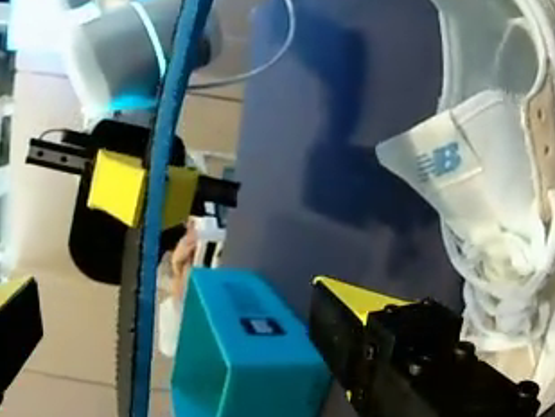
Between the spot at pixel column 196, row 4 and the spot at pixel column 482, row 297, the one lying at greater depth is the spot at pixel column 482, row 297.
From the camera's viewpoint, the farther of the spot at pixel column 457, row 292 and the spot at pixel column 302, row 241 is the spot at pixel column 302, row 241.
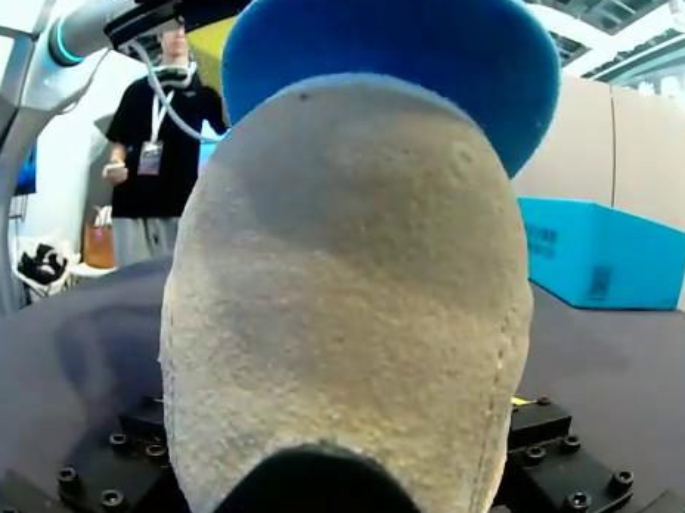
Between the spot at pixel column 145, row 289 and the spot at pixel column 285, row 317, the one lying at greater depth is the spot at pixel column 145, row 289.
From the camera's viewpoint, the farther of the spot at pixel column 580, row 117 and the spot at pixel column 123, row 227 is the spot at pixel column 580, row 117.
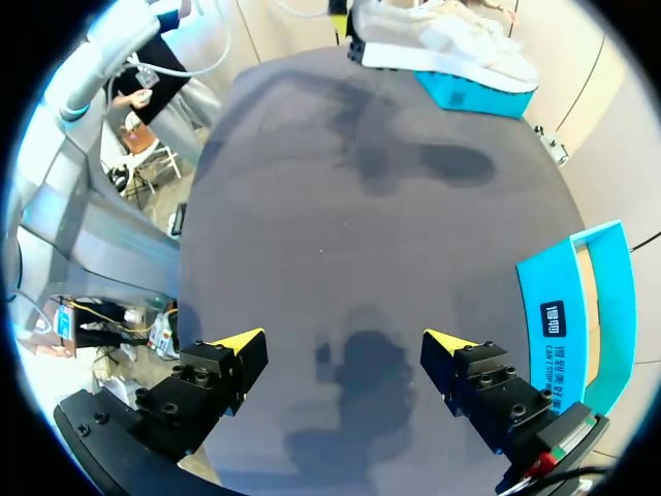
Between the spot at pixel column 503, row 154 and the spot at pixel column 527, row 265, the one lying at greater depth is the spot at pixel column 503, row 154.
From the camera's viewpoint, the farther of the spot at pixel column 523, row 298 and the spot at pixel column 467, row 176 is the spot at pixel column 467, row 176.
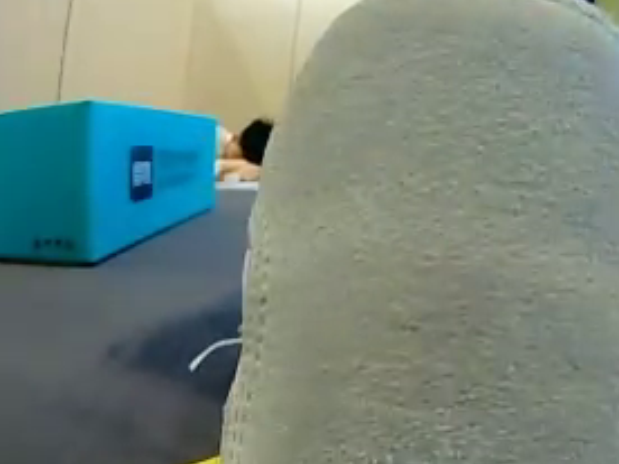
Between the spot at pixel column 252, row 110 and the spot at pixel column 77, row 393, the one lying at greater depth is the spot at pixel column 252, row 110.
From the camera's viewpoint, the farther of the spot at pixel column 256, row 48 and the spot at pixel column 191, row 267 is the spot at pixel column 256, row 48.
